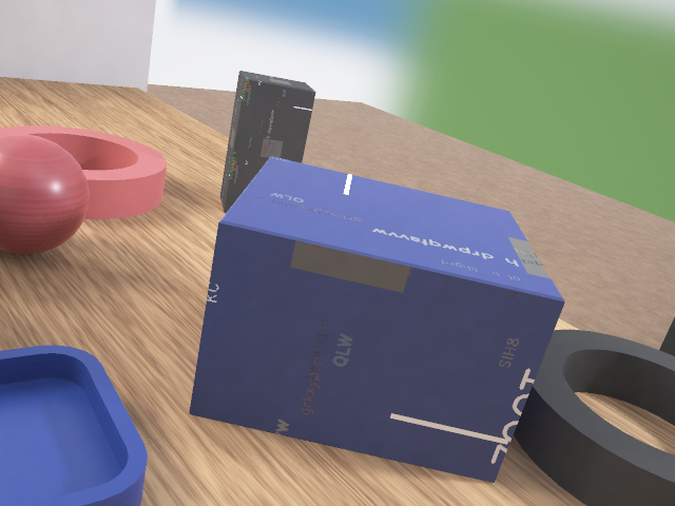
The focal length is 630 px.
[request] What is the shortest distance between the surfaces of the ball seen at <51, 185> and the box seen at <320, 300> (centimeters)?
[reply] 8
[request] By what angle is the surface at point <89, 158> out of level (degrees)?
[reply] 90
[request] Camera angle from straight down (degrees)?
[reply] 69
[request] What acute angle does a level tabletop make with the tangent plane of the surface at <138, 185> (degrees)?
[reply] 90
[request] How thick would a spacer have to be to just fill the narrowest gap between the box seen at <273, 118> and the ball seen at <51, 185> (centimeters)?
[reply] 11
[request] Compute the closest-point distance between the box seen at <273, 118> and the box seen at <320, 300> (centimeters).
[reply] 12
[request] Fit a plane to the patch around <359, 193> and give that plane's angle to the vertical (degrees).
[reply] 90
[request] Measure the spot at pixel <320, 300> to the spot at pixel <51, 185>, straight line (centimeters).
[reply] 15
